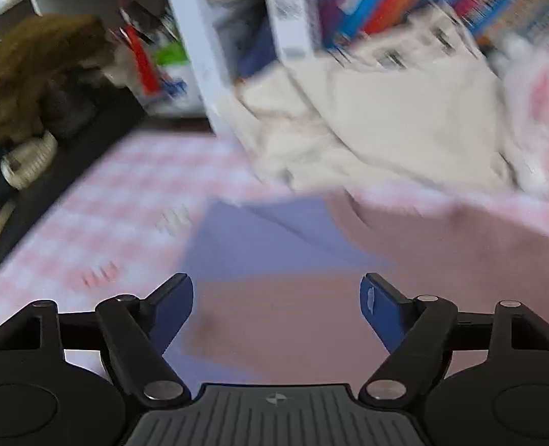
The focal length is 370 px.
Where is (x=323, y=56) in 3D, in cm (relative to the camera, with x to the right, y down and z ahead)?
(5.4, -18.2, 38.5)

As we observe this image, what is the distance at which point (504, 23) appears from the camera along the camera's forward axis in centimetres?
32.3

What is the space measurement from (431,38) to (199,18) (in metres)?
0.27

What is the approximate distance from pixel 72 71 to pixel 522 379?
0.63 metres

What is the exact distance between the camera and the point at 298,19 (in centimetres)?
37.0

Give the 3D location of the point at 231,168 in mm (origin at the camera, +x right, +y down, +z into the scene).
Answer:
(-52, -65, 451)

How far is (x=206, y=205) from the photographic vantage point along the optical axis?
41.1cm

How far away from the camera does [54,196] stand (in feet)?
1.57

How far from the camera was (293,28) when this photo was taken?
0.38m

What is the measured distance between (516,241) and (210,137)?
40.5 cm

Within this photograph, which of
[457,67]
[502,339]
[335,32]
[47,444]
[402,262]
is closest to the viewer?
[47,444]

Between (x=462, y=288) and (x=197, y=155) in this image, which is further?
(x=197, y=155)

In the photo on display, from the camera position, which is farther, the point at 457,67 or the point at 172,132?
the point at 172,132

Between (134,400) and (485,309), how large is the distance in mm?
265

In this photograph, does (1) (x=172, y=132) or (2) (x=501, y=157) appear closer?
(2) (x=501, y=157)

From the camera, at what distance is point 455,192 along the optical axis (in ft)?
1.12

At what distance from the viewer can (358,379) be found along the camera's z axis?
238 millimetres

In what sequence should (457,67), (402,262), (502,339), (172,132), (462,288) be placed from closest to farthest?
1. (502,339)
2. (462,288)
3. (402,262)
4. (457,67)
5. (172,132)

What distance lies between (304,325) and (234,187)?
20.0 centimetres

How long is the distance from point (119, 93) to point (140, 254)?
1.082 ft

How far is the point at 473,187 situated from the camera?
13.12 inches

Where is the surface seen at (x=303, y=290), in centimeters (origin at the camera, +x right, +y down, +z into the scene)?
(2.3, 5.4, 29.5)

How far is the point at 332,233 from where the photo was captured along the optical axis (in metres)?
0.33
